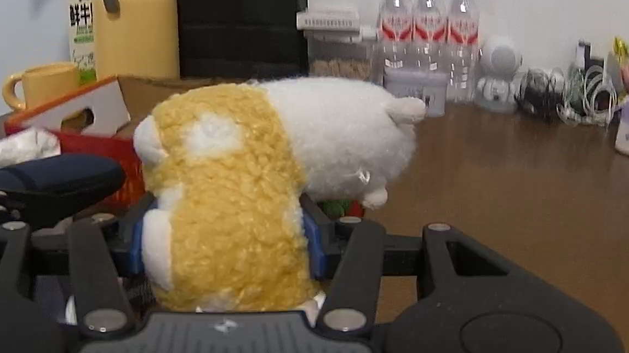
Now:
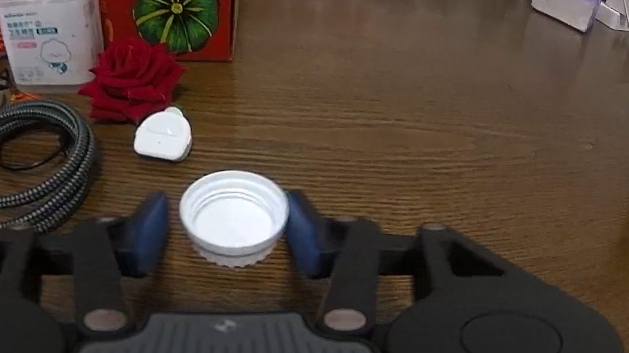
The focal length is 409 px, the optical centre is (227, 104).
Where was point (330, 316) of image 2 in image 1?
on the gripper
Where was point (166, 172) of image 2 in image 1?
hidden
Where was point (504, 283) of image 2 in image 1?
on the gripper
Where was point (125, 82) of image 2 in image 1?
hidden
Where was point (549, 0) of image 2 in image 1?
out of view
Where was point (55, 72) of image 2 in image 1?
hidden
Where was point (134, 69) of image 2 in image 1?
hidden
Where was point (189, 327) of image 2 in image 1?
on the gripper
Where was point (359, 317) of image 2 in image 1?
on the gripper
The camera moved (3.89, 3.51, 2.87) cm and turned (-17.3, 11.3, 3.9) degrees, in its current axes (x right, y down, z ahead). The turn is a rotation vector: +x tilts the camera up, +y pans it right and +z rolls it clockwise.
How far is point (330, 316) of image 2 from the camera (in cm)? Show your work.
In image 1: it moves with the camera, so can't triangulate
Depth ≈ 5.8 cm
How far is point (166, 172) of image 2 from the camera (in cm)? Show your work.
In image 1: hidden, so can't triangulate
Depth ≈ 19.3 cm
